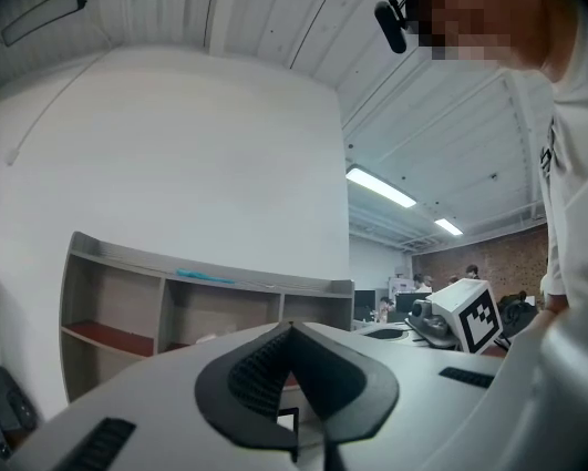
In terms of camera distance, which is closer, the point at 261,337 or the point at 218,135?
the point at 261,337

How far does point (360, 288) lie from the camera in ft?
12.645

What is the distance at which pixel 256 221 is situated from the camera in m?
0.607

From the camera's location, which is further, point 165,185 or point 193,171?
point 193,171

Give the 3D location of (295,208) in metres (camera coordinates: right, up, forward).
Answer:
(0.005, 0.110, 0.688)

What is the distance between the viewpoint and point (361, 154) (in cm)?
193.8

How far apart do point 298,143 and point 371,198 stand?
2.509 metres

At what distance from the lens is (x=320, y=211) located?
73.9 cm

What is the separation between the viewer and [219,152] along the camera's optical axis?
62.0cm

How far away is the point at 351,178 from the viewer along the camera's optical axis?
5.668ft

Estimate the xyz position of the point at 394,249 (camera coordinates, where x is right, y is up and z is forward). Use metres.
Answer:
(3.084, -0.429, 4.702)

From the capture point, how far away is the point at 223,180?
0.597 m

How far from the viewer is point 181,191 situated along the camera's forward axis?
0.524m

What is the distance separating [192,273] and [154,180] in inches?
15.44

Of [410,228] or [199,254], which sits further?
[410,228]

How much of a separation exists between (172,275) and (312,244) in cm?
50.3

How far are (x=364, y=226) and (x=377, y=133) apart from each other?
2628 millimetres

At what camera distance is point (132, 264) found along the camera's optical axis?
38.2 cm

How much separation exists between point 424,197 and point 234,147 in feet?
10.694

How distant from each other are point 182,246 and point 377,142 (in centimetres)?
213.8

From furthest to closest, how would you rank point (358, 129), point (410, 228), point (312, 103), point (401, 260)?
point (401, 260), point (410, 228), point (358, 129), point (312, 103)

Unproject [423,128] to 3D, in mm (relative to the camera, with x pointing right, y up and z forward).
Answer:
(1394, 1155, 1372)

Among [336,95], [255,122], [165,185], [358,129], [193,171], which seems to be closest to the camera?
[165,185]
